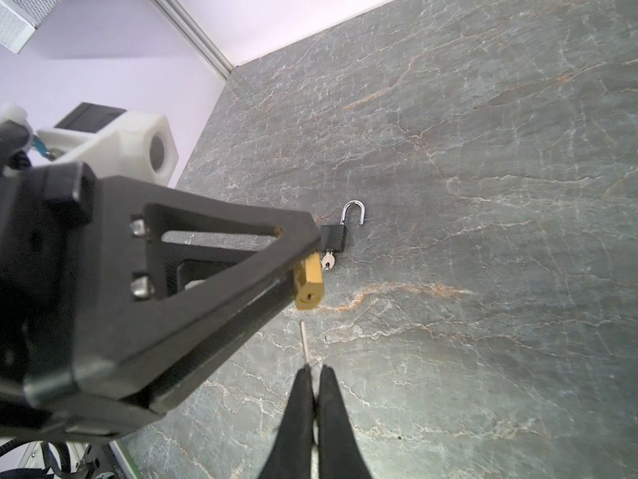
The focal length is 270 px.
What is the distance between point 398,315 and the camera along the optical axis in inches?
9.59

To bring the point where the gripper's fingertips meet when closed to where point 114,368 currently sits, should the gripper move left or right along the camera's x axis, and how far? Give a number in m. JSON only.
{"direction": "left", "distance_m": 0.047}

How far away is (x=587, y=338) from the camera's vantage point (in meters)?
0.18

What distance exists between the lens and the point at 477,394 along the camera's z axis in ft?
0.64

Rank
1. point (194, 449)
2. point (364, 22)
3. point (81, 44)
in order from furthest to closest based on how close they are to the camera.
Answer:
1. point (81, 44)
2. point (364, 22)
3. point (194, 449)

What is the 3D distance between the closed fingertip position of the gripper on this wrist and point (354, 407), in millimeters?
168

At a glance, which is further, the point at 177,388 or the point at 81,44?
the point at 81,44

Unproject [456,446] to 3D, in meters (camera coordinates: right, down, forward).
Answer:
(0.095, 0.134, 0.193)

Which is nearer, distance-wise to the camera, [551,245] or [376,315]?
[551,245]

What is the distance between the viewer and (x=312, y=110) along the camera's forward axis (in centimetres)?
42.4

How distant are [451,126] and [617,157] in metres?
0.13

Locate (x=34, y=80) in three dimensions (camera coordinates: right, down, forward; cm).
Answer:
(-49.1, -25.7, 44.4)

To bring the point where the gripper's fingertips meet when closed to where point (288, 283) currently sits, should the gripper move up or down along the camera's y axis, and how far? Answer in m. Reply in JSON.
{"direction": "up", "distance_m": 0.030}

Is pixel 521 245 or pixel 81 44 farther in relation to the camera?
pixel 81 44

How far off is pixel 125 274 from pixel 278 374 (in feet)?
0.80

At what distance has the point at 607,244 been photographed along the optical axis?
7.41 inches

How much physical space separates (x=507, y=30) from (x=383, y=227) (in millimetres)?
242

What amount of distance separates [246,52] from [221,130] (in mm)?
221

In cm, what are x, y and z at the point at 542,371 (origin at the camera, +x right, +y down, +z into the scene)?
(14.7, 8.2, 18.3)

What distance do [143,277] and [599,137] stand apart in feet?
1.03

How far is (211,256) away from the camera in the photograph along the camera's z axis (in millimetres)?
128

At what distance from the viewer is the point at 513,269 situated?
211mm

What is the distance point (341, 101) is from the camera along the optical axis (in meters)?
0.39

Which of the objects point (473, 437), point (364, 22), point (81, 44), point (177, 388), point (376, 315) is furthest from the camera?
point (81, 44)

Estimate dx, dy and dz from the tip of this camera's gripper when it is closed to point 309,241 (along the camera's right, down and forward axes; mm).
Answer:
(-1, -47, 11)

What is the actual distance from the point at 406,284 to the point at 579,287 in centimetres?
11.6

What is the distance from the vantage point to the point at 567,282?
0.631 feet
